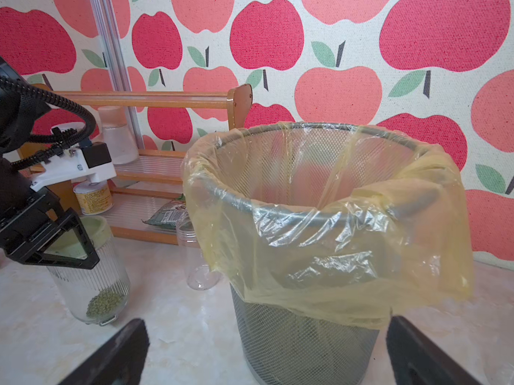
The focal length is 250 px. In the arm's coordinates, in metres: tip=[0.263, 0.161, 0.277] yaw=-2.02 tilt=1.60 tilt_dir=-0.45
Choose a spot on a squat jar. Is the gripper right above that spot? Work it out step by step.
Squat jar: pixel (93, 283)
Going straight down, the gripper lands: below the image
Offset right in the image ≈ -0.236 m
Offset up in the image ≈ 0.189 m
Image right, in the arm's axes = (cos(yaw), sin(yaw)) = (cos(-2.02), sin(-2.02)) = (-0.434, -0.901)
Image up, in the arm's axes = (-sin(yaw), cos(yaw)) = (0.901, -0.434)
Move = offset right · image right + offset up · image up = -0.236 · (-0.434, -0.901) + 0.189 · (0.901, -0.434) = (0.273, 0.131) m
Goal = tip + move = (0.263, 0.161) + (0.273, 0.131) = (0.536, 0.292) m
Length of the move = √(0.273² + 0.131²) = 0.303 m
Lined up (within 0.02 m)? 0.303 ≥ 0.02, so no
